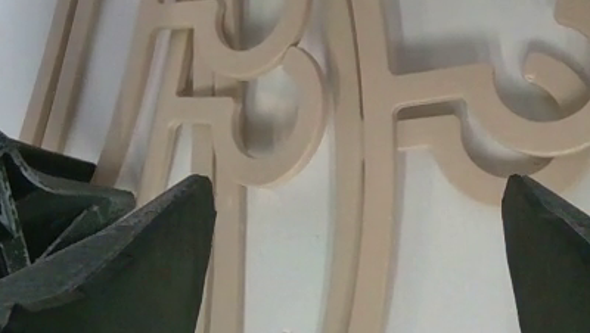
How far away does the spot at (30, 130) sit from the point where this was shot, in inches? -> 18.5 inches
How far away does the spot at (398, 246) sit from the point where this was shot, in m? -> 0.325 metres
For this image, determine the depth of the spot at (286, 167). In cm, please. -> 34.9 centimetres
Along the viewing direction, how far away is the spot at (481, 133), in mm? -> 310 millimetres
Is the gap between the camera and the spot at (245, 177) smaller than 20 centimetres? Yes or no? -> no
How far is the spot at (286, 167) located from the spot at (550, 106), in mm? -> 141 millimetres
